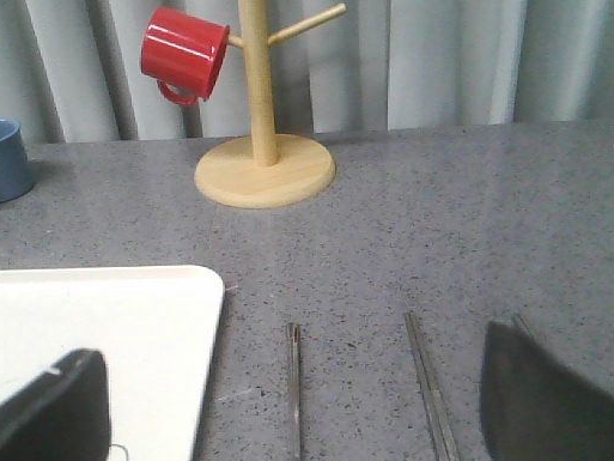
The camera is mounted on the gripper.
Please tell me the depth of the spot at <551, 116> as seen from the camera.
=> 71.8 centimeters
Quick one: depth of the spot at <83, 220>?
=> 56.2 centimeters
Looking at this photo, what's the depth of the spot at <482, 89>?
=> 69.3 centimeters
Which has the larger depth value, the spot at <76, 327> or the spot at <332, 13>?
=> the spot at <332, 13>
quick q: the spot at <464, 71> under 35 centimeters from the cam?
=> no
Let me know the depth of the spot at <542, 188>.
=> 57.6 centimeters
